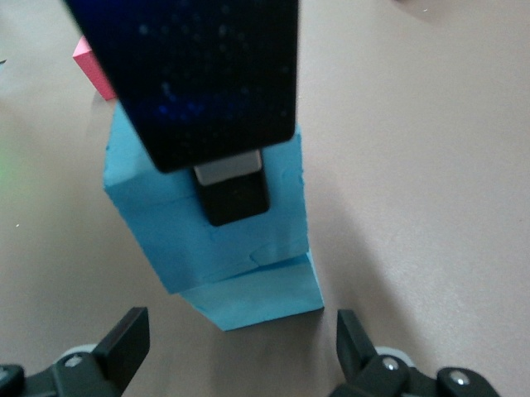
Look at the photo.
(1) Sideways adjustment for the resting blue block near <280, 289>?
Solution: Right: 1.7 cm.
